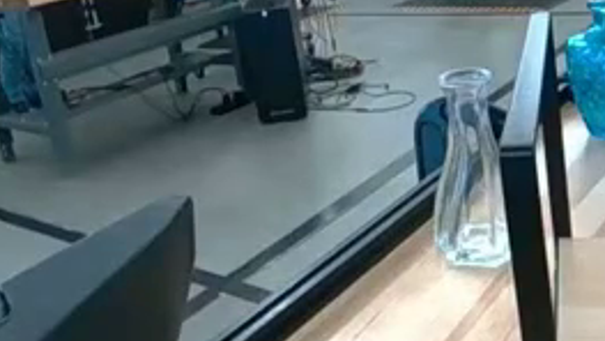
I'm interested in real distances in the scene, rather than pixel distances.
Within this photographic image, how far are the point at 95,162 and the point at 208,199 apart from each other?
886 mm

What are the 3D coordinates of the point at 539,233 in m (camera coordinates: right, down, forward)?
(0.072, 0.019, 0.224)

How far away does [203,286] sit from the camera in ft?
7.843

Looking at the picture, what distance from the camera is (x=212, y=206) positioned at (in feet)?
9.733

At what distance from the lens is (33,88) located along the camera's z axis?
12.458ft

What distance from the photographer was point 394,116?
12.103 ft

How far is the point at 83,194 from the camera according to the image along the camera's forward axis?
3.282 metres

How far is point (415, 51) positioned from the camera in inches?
174.14

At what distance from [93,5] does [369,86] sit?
1.488 meters

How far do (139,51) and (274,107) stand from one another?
2.424 feet

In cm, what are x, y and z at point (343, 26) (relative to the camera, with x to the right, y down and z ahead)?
(28.9, -99.6, 508.2)

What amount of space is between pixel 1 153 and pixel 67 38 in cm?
73.5

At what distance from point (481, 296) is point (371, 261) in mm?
91

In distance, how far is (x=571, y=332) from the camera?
1.148 feet

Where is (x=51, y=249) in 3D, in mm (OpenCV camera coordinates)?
(-905, 281, 2806)

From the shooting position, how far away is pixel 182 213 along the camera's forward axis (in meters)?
0.102

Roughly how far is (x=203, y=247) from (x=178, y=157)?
0.996m

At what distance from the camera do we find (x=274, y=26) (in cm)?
370.5
